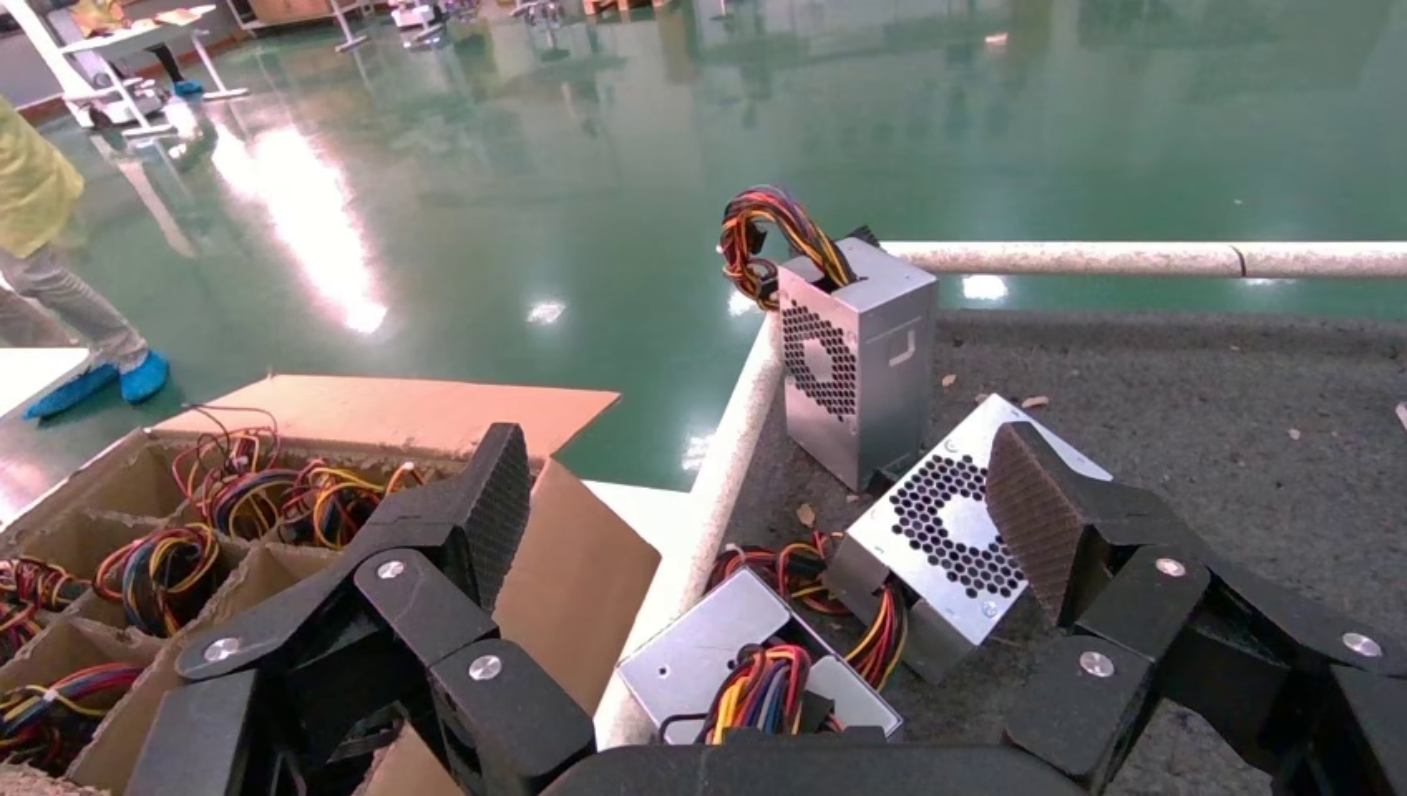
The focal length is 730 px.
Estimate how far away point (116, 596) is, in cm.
47.4
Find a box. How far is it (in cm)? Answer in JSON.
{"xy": [369, 423], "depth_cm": 58.6}
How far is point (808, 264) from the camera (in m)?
0.505
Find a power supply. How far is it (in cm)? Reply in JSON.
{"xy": [856, 330], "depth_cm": 45.3}
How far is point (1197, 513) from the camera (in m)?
0.478
